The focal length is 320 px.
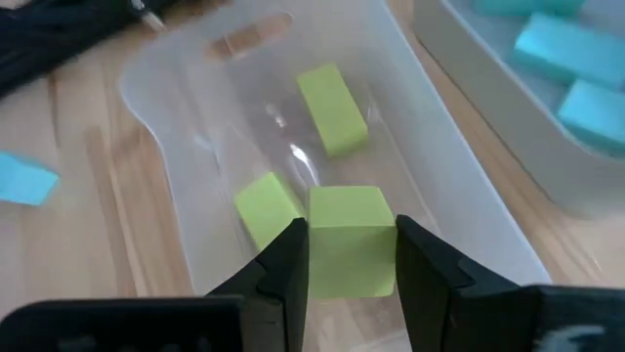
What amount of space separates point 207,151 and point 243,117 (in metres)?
0.037

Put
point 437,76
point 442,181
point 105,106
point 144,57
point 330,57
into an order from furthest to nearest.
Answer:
1. point 105,106
2. point 330,57
3. point 437,76
4. point 442,181
5. point 144,57

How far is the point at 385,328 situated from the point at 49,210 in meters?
0.276

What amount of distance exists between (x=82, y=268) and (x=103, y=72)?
174 millimetres

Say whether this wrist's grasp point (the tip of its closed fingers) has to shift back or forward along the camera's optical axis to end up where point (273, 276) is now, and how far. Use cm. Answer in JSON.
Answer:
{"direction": "back", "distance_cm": 4.3}

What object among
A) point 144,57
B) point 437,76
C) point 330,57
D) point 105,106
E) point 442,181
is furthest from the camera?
point 105,106

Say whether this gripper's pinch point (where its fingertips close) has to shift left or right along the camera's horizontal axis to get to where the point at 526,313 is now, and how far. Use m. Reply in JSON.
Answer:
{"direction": "right", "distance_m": 0.019}

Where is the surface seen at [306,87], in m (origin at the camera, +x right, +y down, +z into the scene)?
(-0.009, -0.060, 0.215)

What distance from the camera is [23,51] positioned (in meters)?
0.287

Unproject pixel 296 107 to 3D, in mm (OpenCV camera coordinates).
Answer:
(-17, -52, 235)

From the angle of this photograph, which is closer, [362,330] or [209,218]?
[362,330]

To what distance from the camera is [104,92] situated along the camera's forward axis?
0.282m

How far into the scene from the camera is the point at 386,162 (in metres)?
0.210

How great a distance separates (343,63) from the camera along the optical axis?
0.780ft

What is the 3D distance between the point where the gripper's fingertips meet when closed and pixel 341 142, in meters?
0.099

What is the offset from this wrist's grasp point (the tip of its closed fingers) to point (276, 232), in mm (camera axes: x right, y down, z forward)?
(-34, 12, 66)

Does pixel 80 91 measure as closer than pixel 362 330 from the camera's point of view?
No

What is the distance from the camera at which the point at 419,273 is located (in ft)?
0.257

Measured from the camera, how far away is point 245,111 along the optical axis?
0.243 meters

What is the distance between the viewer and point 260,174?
0.742 ft

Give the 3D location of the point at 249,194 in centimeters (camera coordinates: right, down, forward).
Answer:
(-4.0, 1.0, 18.5)

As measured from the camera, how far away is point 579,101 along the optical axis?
0.585 ft

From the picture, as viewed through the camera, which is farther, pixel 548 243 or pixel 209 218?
pixel 209 218

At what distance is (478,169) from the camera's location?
0.197 m

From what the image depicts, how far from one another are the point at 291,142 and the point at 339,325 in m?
0.124

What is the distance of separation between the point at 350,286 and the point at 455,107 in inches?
6.13

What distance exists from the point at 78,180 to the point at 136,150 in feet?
0.184
